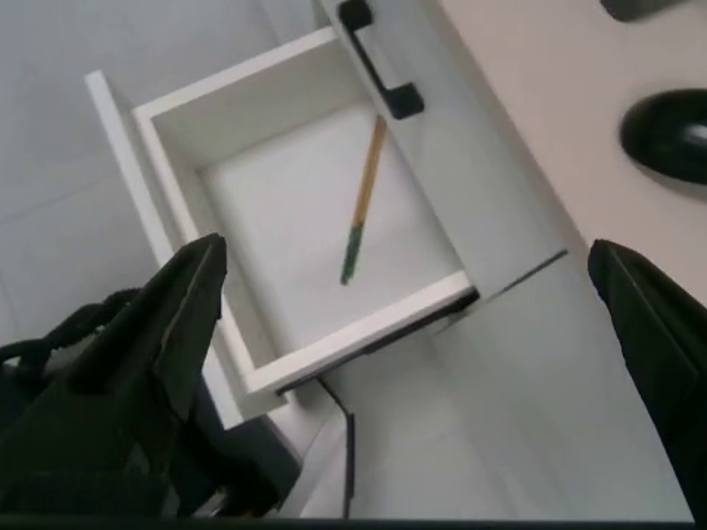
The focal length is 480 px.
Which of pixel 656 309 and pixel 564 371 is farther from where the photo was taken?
pixel 564 371

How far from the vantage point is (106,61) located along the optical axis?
113.5cm

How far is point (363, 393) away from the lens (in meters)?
0.911

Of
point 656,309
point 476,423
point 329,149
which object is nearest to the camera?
point 656,309

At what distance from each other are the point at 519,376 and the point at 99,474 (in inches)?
16.99

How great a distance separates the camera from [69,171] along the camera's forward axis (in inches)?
43.32

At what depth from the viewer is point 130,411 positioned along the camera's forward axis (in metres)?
0.076

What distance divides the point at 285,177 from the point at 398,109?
0.327 meters

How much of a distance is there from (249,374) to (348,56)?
1.246 ft

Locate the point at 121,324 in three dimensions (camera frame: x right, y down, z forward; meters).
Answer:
(-0.042, 0.011, 0.088)

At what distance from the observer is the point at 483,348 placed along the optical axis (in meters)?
0.523

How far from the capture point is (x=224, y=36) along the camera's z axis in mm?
1117

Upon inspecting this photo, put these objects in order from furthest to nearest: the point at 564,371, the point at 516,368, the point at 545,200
the point at 516,368
the point at 564,371
the point at 545,200

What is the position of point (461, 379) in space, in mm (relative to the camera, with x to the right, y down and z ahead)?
(168, 177, 746)

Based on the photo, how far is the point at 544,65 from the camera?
0.212 meters

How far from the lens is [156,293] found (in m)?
0.098

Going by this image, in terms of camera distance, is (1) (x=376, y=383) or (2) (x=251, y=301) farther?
(1) (x=376, y=383)

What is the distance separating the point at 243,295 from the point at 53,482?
53.4cm

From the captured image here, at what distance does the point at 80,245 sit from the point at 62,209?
0.310 feet

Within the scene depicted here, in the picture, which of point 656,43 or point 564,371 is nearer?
point 656,43

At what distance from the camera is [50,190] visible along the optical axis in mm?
1098

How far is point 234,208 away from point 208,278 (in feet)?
1.819

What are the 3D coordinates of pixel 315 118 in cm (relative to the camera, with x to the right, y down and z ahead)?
(-5.1, -20.0, 65.8)
